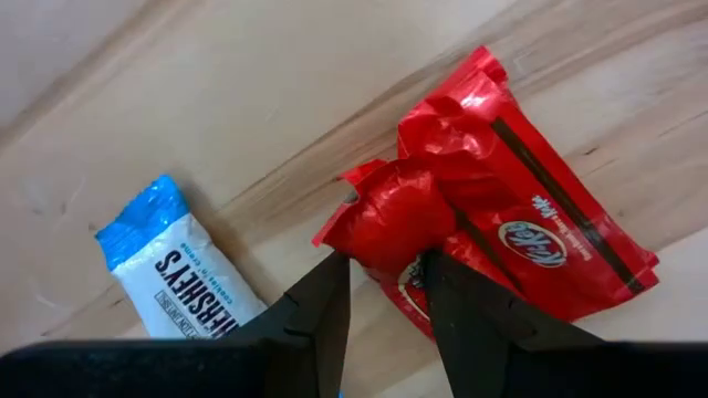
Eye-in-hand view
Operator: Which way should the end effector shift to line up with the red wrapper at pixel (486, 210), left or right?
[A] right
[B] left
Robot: [A]
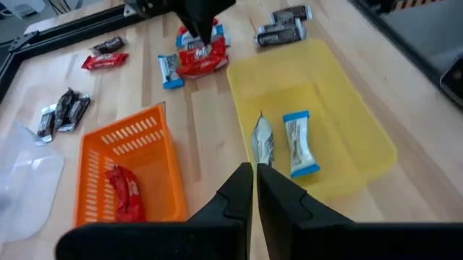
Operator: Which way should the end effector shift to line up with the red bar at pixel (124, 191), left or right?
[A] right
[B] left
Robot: [B]
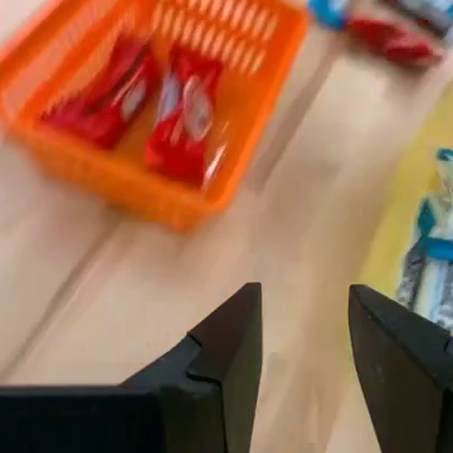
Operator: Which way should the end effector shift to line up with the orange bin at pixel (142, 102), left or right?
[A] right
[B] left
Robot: [B]
